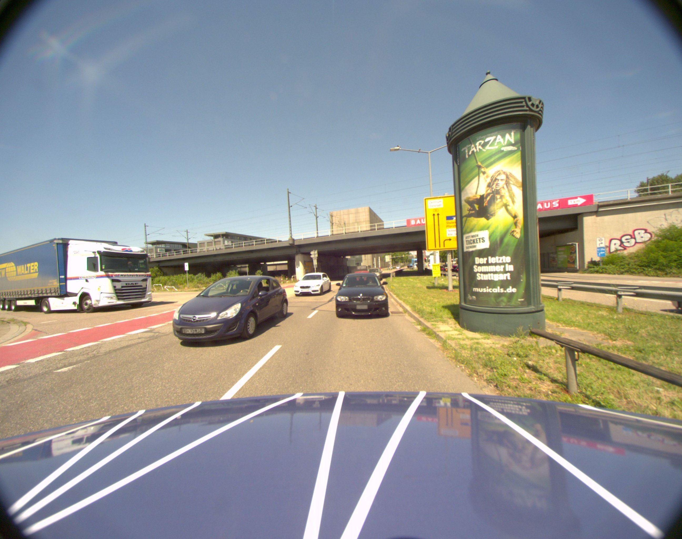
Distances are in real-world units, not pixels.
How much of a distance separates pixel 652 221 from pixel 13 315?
50631 mm

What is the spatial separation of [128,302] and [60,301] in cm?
405

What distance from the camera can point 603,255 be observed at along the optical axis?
2279cm

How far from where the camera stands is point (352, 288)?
32.7 ft

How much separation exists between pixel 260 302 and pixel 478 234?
523cm

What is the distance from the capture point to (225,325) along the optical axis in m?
5.07

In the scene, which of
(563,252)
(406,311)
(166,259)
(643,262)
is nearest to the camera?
(406,311)

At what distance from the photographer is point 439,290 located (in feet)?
48.3

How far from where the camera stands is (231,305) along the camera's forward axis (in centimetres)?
552

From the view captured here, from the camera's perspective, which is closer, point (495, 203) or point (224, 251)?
point (495, 203)

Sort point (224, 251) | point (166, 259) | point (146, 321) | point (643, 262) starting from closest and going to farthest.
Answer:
point (146, 321) < point (643, 262) < point (224, 251) < point (166, 259)

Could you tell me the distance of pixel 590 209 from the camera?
77.4 ft

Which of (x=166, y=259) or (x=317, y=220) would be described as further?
(x=166, y=259)

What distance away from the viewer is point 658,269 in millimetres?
18257

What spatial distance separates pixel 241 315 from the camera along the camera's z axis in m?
5.40

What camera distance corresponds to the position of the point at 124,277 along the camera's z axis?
42.6 ft

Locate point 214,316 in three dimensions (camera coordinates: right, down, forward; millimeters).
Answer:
(-2668, 916, 5005)

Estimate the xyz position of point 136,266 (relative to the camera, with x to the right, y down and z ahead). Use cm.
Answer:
(-1268, -33, 1479)

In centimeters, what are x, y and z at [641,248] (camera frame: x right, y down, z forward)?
(2786, -217, 2231)

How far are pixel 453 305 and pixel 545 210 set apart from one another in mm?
25871

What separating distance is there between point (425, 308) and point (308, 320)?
4.16 metres

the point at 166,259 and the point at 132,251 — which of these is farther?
the point at 166,259

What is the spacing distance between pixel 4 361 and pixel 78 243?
12.0 m
